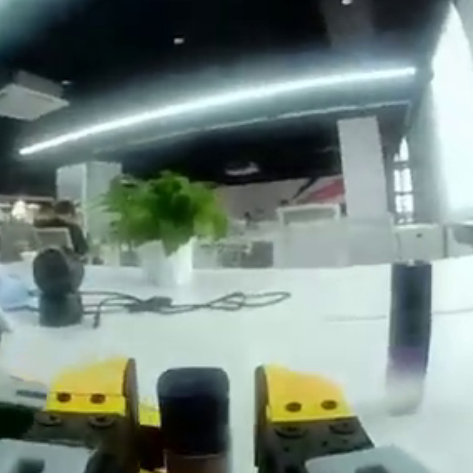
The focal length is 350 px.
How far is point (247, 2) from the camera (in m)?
2.58
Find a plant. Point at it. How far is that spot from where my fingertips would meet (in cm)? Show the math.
Where the fingertips would meet: pixel (239, 340), depth ≈ 12.8 cm
Plant: pixel (169, 209), depth ≈ 90.4 cm
Forward = object depth - fingertip depth = 90.4 - 12.8 = 77.6 cm
Right of the fingertips ≈ -11.6 cm
Down from the fingertips ≈ -2.2 cm
Distance = √(forward² + right² + down²) = √(77.6² + (-11.6)² + (-2.2)²) = 78.5 cm
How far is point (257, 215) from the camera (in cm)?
503.2
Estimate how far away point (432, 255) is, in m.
2.27
